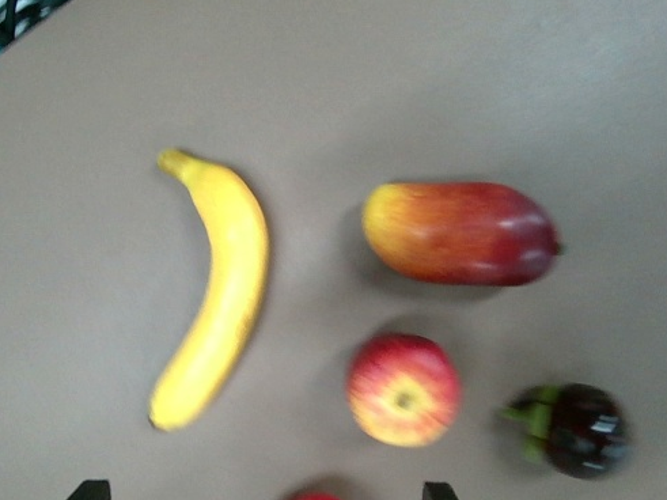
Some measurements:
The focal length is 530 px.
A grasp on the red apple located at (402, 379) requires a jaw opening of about 6.9 cm.
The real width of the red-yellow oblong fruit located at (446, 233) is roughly 6.0 cm.
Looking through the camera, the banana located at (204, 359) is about 34.6 cm away.
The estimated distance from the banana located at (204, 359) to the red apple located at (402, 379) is 12.8 cm.
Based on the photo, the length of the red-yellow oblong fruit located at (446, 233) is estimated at 11.5 cm.
